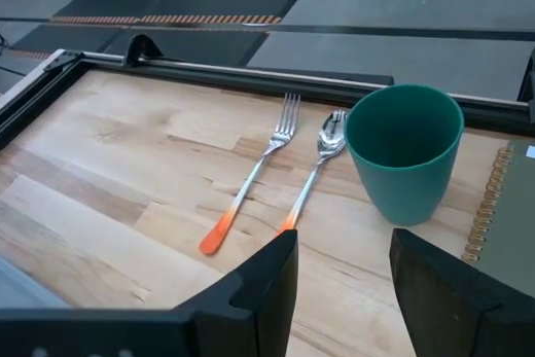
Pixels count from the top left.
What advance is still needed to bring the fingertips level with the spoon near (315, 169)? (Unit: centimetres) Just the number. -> 23.8
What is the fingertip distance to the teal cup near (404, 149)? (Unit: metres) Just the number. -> 0.189
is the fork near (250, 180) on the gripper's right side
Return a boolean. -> false
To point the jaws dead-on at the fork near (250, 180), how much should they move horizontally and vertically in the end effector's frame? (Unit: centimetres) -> 8.1 to the left, 6.5 down
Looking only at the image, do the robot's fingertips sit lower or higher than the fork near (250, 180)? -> lower
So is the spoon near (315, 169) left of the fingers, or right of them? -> left
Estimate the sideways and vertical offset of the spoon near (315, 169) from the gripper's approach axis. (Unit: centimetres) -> 1.0 to the left, 4.9 down
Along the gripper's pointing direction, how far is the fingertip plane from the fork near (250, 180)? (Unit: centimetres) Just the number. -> 24.9
